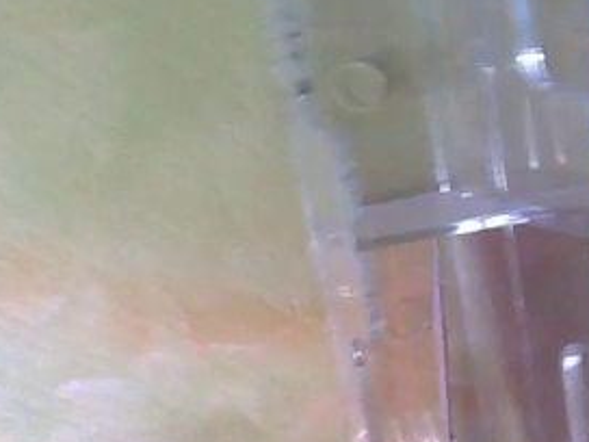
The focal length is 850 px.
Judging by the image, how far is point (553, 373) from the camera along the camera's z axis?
0.12 metres

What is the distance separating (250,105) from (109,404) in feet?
0.17

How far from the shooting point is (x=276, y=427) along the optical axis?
0.14 m

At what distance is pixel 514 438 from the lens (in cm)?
13.1

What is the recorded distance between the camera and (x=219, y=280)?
0.439 ft

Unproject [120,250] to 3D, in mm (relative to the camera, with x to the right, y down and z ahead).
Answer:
(-26, 5, 133)

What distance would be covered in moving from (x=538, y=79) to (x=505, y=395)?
4.9 cm

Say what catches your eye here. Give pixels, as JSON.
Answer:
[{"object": "clear plastic stand", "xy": [462, 135]}]

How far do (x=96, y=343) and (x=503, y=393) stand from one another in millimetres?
64

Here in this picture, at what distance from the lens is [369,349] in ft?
0.44

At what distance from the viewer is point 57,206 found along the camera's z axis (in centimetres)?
13.3

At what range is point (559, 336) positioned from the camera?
0.389 feet

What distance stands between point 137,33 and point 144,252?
3.1 cm

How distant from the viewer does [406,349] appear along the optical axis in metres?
0.13

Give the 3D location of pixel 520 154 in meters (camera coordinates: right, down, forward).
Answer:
(0.033, -0.010, 0.122)
